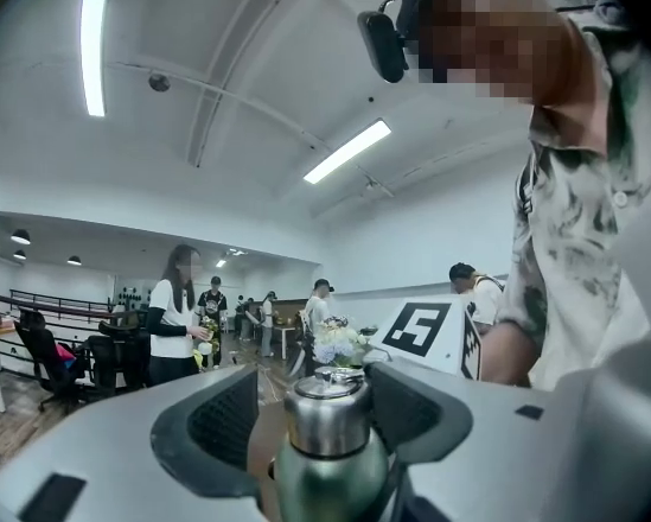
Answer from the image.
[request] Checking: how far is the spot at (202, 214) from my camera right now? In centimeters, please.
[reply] About 261.3 cm.
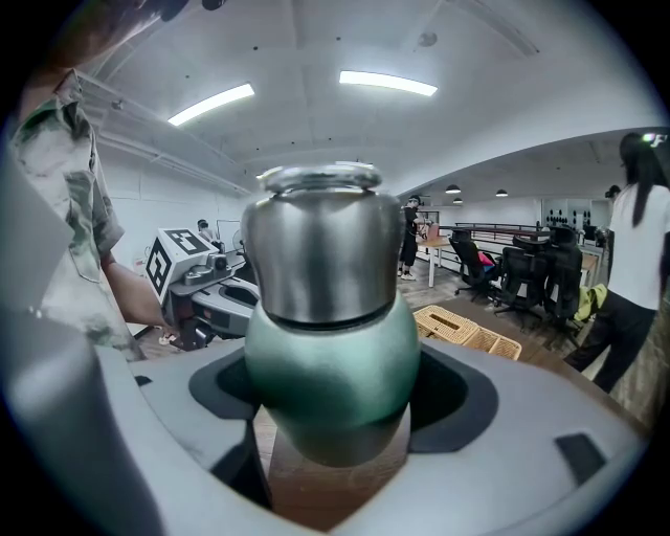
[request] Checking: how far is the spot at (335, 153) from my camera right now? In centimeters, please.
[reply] About 482.2 cm.
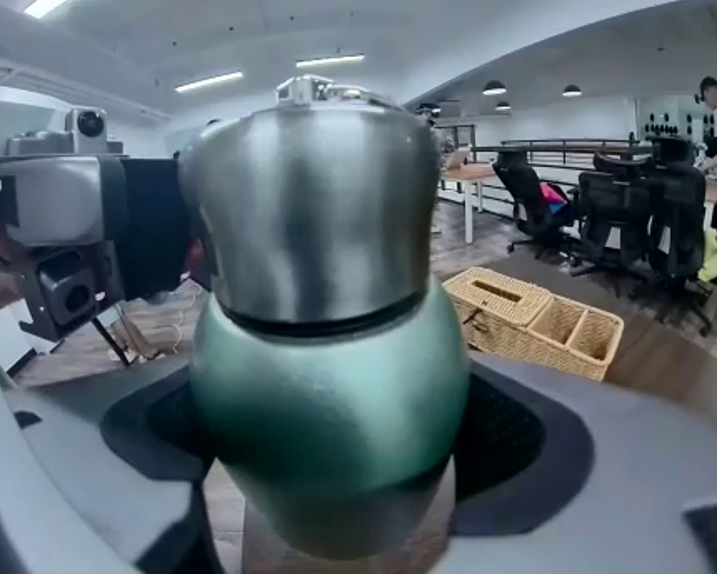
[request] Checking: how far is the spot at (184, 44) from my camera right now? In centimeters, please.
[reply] About 265.2 cm.
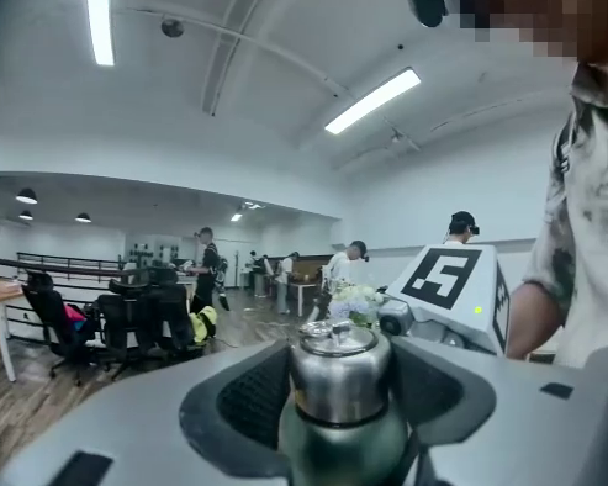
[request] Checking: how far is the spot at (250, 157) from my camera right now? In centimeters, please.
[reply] About 313.2 cm.
